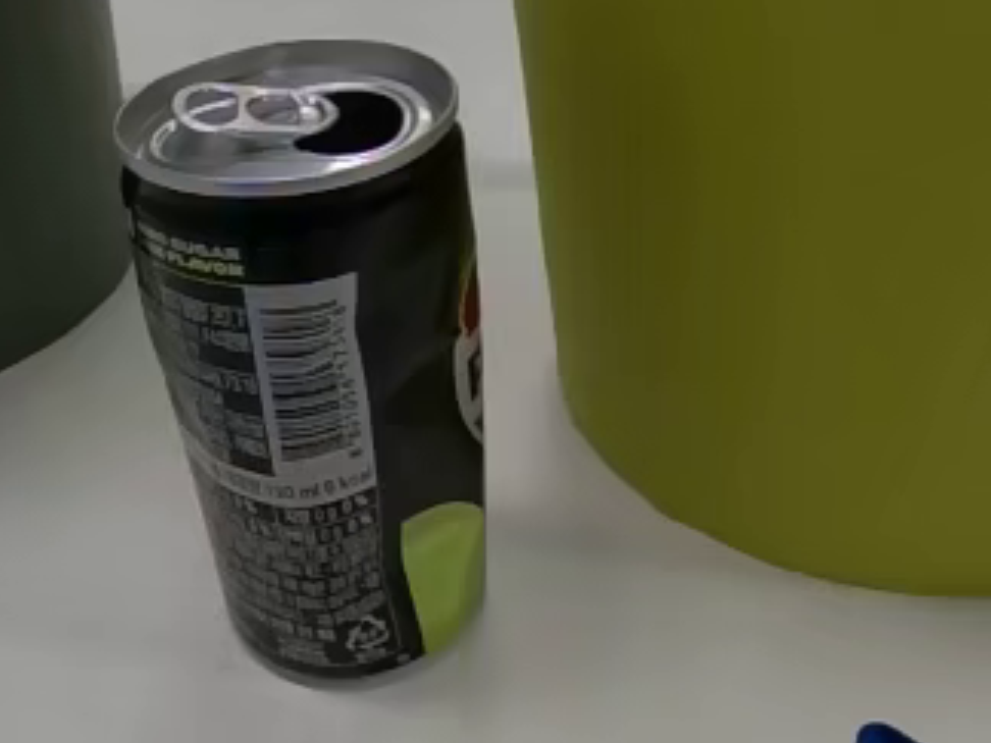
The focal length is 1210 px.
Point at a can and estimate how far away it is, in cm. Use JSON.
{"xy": [304, 273], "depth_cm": 16.8}
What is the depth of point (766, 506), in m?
0.229
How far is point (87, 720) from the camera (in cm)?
22.2
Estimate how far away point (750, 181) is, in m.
0.187
